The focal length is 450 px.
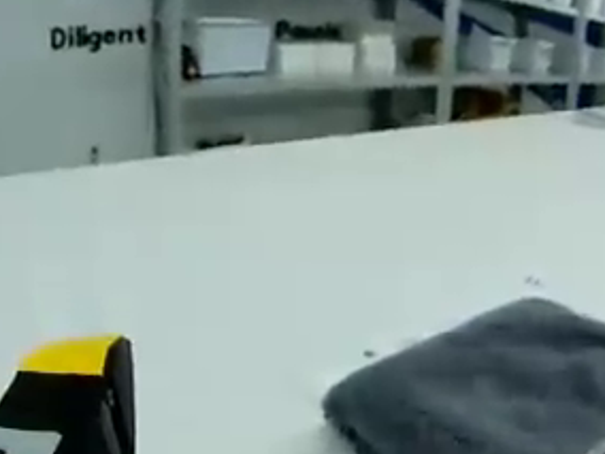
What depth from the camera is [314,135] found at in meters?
2.905

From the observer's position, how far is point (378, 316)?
402mm

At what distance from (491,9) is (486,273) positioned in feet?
11.681

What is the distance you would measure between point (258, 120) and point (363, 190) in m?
2.109

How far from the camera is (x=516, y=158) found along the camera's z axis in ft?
2.735

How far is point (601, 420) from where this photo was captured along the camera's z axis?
0.197m

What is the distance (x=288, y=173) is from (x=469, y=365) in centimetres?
53.8

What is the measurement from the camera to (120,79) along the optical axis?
223.5 cm

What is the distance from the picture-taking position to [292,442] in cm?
27.7

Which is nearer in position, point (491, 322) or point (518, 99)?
point (491, 322)

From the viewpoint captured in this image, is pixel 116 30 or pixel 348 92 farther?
pixel 348 92

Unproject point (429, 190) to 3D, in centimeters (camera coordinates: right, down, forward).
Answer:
(19.4, -5.4, 67.6)

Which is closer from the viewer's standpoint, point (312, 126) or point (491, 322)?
point (491, 322)

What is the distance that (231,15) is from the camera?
2.358m

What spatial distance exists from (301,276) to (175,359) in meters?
0.168

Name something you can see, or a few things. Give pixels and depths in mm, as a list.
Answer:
- white table (229, 273): 466 mm
- dark grey folded towel (495, 418): 200 mm

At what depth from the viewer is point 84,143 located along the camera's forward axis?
2270mm

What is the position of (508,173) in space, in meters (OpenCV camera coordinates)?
(0.367, -0.089, 0.750)
